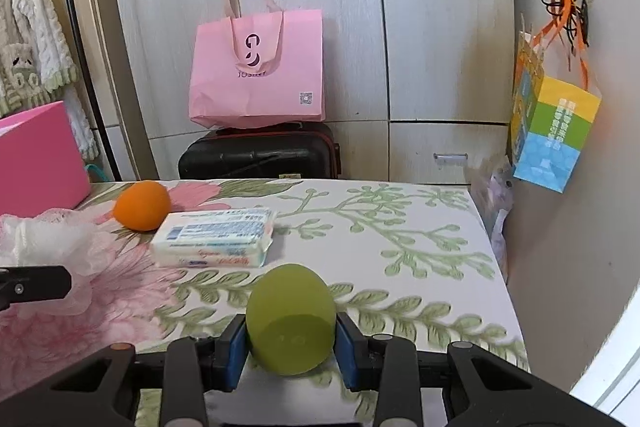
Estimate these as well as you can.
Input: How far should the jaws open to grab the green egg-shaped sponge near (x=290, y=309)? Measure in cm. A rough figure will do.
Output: 3 centimeters
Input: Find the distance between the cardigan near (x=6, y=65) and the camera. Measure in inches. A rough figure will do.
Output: 29 inches
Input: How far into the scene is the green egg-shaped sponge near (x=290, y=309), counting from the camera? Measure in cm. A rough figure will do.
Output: 13 centimeters
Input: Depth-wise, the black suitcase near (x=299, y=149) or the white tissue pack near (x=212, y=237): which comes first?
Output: the white tissue pack
